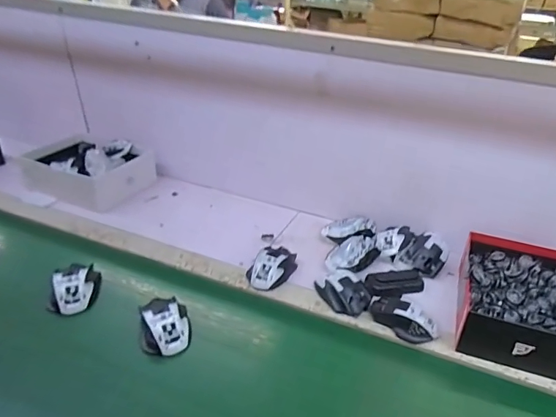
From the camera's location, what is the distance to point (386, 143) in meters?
1.154

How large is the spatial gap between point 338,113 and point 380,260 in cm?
48.7

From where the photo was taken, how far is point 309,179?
119.7 centimetres

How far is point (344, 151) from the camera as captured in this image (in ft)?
3.854

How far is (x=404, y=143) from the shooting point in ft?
3.745

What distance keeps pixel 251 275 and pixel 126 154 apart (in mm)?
510

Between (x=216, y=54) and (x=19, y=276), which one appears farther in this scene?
(x=216, y=54)

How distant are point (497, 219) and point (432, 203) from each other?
17.5cm

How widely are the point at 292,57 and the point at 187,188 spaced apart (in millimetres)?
427

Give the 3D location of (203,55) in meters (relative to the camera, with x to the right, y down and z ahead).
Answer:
(-0.181, -0.378, 1.063)

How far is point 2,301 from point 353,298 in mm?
656

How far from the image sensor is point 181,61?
1.042m

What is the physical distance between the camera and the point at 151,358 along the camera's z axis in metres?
0.659

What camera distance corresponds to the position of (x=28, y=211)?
1.034 m

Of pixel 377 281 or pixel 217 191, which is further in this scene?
pixel 217 191

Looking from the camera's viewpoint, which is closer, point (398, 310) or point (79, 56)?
point (398, 310)

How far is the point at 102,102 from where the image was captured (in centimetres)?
120.6

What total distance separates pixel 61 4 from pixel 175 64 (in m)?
0.299

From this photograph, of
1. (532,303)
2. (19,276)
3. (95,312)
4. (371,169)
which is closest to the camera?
(532,303)

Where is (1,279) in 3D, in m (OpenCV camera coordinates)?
(-0.521, 0.134, 0.858)

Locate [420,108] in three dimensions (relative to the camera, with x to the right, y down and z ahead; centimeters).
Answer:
(38.6, -27.1, 110.1)

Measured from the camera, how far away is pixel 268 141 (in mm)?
1160

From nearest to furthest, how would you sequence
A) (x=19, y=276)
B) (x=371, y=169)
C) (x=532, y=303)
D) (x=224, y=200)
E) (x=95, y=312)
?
(x=532, y=303) < (x=95, y=312) < (x=19, y=276) < (x=224, y=200) < (x=371, y=169)
